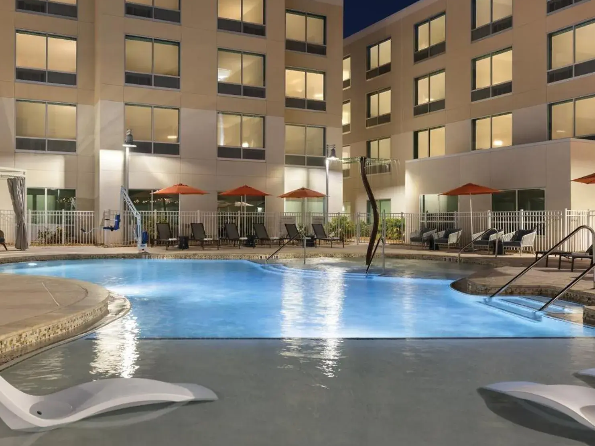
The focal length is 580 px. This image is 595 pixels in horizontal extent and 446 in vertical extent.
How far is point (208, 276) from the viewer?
1294 centimetres

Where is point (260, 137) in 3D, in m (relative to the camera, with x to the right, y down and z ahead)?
(-1.59, -3.64, 24.54)

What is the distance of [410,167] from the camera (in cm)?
2469

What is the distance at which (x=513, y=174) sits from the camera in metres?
20.3

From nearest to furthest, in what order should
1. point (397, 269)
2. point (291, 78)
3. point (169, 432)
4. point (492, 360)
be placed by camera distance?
point (169, 432)
point (492, 360)
point (397, 269)
point (291, 78)

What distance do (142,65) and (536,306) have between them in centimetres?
1820

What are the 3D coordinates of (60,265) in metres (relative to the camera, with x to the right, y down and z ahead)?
(-6.11, 1.09, 14.58)

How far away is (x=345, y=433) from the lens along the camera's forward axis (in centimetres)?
377

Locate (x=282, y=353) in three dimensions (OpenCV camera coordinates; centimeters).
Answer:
(-15, 130, 579)

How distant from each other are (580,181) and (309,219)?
11383 millimetres

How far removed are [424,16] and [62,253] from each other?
1972cm

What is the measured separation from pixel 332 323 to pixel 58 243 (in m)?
15.5

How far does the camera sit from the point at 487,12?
2422cm

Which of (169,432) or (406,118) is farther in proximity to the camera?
(406,118)

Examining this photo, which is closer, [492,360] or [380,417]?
[380,417]

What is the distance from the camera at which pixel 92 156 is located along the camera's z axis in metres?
22.2

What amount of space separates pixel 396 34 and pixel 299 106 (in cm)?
664

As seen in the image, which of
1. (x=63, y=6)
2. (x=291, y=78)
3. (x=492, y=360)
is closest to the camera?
(x=492, y=360)

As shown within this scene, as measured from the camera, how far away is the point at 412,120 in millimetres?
27796

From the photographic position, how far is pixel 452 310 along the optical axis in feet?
29.1

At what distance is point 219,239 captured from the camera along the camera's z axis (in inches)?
807

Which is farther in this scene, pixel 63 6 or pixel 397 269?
pixel 63 6

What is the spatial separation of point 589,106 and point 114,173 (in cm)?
1718
